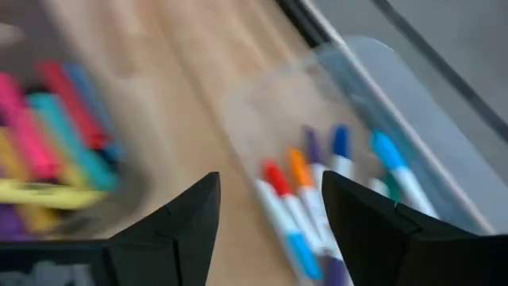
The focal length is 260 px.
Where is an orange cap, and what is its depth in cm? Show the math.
Pixel: (297, 157)
Edges: (293, 148), (306, 186)
Size in the image = √((306 − 293)² + (186 − 148)²) = 40 px
Actual size ≈ 3.8 cm
Distance = focal length × actual size / size in the image = 260 × 3.8 / 40 = 24.7 cm
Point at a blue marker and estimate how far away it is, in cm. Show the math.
Pixel: (302, 258)
Edges: (279, 235), (296, 225)
Size in the image = √((296 − 279)² + (235 − 225)²) = 20 px
Actual size ≈ 1.7 cm
Distance = focal length × actual size / size in the image = 260 × 1.7 / 20 = 22.1 cm
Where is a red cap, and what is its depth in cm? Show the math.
Pixel: (272, 173)
Edges: (265, 161), (284, 195)
Size in the image = √((284 − 265)² + (195 − 161)²) = 39 px
Actual size ≈ 3.5 cm
Distance = focal length × actual size / size in the image = 260 × 3.5 / 39 = 23.3 cm
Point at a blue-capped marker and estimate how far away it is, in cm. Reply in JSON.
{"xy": [386, 152], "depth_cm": 24.0}
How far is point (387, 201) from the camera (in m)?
0.080
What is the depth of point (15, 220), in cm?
21.1
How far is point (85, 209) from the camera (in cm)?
21.8
